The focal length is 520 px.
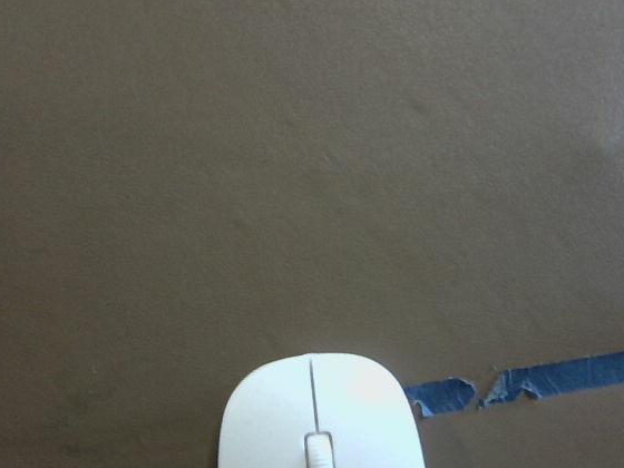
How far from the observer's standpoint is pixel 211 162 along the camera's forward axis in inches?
6.47

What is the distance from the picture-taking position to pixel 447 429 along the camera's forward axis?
0.16m

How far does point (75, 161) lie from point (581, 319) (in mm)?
167

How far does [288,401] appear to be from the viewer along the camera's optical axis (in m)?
0.14

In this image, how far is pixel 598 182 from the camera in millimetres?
166

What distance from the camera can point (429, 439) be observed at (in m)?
0.16

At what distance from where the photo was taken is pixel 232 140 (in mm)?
165

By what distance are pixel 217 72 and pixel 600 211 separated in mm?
129

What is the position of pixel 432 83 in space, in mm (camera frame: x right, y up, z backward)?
(39, 48, -167)

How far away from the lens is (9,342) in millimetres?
159

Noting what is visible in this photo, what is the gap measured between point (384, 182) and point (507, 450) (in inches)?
3.62

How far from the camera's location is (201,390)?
0.522ft

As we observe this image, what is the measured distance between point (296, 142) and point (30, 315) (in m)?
0.10

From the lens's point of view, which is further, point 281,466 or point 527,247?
point 527,247

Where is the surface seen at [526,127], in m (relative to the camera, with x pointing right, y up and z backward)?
(0.069, 0.034, -0.167)

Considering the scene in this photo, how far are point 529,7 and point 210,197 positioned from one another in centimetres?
12.0

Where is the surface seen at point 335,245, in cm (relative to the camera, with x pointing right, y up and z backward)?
(0.8, -0.4, -16.3)

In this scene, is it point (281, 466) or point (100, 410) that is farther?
point (100, 410)

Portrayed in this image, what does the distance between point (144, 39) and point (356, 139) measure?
0.07 meters

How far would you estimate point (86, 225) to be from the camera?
0.16m
